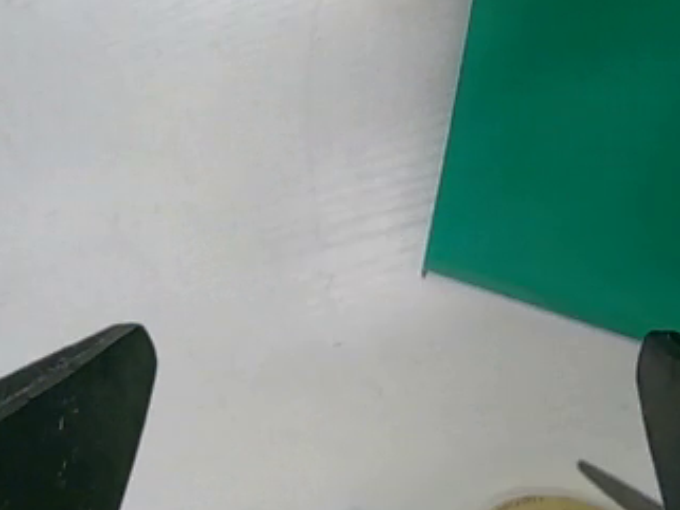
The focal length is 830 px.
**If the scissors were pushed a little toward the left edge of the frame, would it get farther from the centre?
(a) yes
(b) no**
b

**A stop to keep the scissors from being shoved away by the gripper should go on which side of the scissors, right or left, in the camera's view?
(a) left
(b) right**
b

